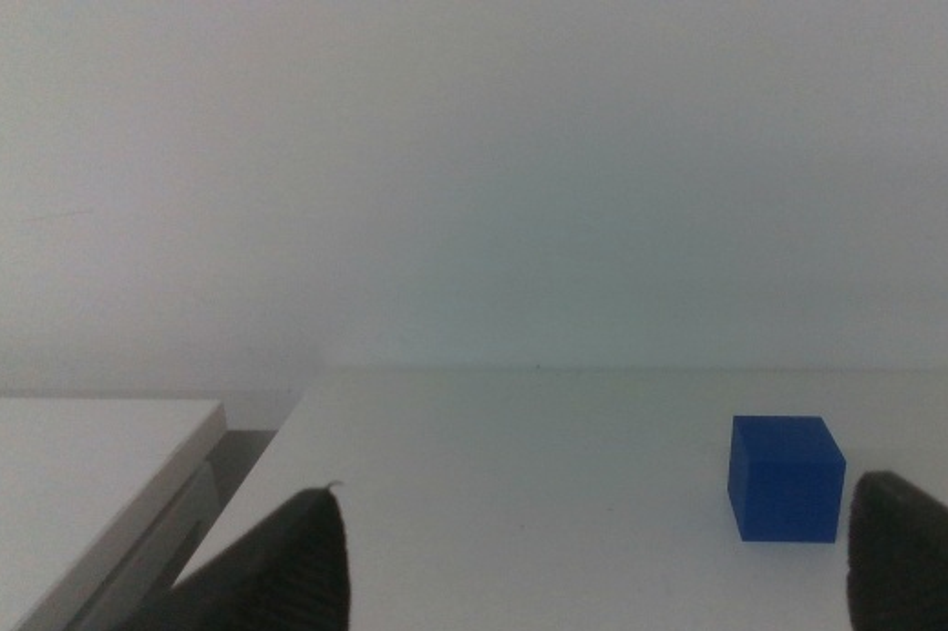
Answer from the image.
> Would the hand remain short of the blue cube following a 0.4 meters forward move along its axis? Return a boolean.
false
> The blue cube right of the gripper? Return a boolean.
true
